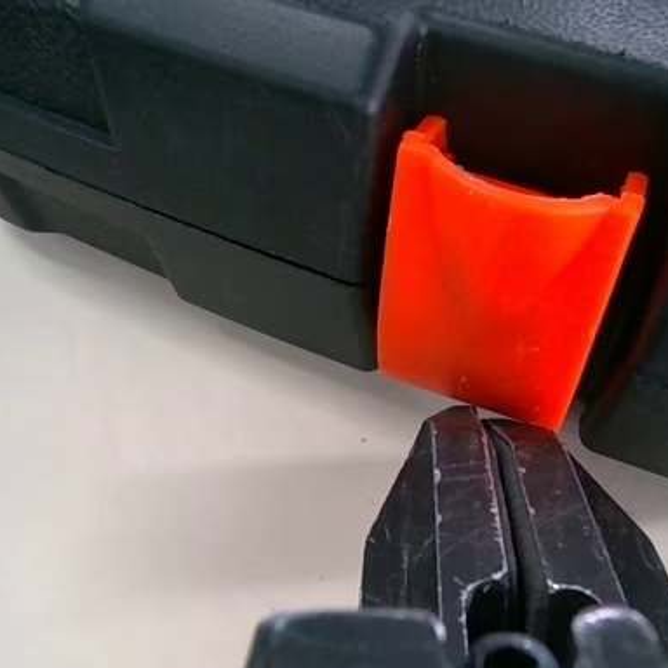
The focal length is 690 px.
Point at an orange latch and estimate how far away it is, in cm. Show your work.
Pixel: (501, 270)
Endpoints: (387, 242), (606, 304)
Size in the image = sqrt((606 - 387)^2 + (304 - 242)^2) = 228 px
Physical size ≈ 2.5 cm
Distance = focal length * physical size / size in the image = 690 * 2.5 / 228 = 7.6 cm
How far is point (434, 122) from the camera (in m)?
0.071
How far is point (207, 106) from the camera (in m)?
0.074
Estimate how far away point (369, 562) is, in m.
0.069
